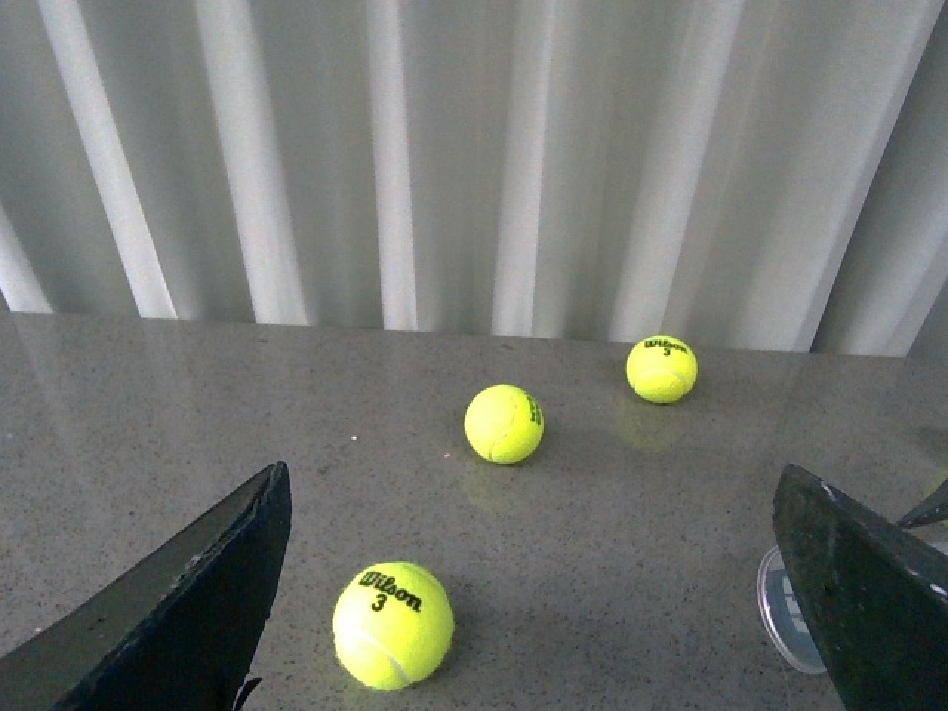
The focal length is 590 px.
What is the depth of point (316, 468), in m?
0.495
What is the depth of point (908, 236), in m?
0.637
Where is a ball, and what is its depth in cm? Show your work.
Location: (393, 618)
Endpoints: (334, 625), (454, 625)
Span in pixels = 454 − 334 = 120 px
Physical span ≈ 6.6 cm
Depth = focal length × physical span / span in pixels = 590 × 6.6 / 120 = 32.5 cm
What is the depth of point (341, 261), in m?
0.699
